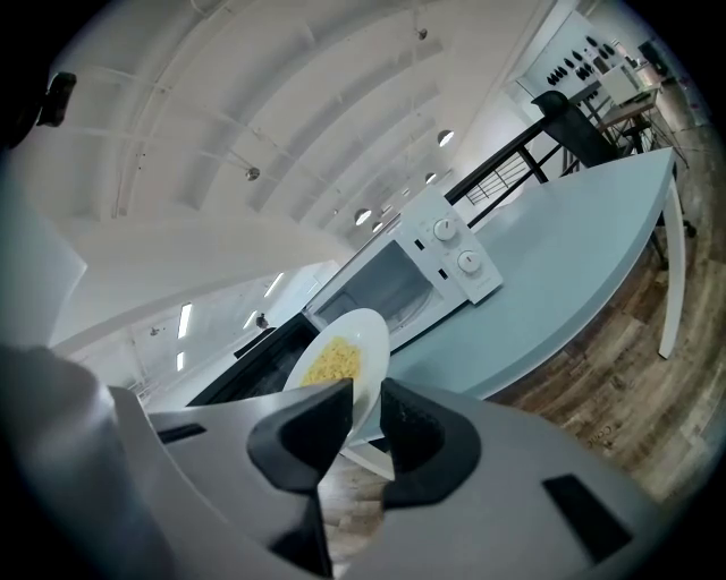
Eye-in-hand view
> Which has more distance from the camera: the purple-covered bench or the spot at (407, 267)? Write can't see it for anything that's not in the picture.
can't see it
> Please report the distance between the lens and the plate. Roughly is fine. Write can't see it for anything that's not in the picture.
16 centimetres.
